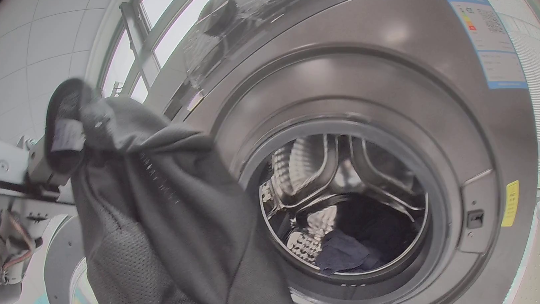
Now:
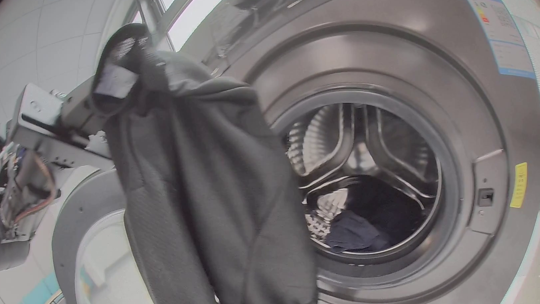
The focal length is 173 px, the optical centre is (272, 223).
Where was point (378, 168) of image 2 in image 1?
[364, 185]
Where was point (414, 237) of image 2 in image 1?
[405, 256]
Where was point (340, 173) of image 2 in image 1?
[328, 190]
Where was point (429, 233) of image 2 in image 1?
[419, 253]
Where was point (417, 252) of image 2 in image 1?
[408, 272]
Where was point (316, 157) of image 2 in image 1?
[304, 175]
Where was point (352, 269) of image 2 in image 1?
[344, 291]
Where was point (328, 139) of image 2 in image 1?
[314, 157]
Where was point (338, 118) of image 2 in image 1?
[322, 137]
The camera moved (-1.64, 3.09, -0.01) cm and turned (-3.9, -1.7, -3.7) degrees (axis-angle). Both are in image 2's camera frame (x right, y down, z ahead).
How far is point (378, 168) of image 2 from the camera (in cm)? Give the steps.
Match in image 1: (364, 185)
Lens distortion: too large to triangulate
Depth ≈ 41.1 cm
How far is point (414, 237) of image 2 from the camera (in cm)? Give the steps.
Match in image 1: (405, 256)
Lens distortion: too large to triangulate
Depth ≈ 25.3 cm
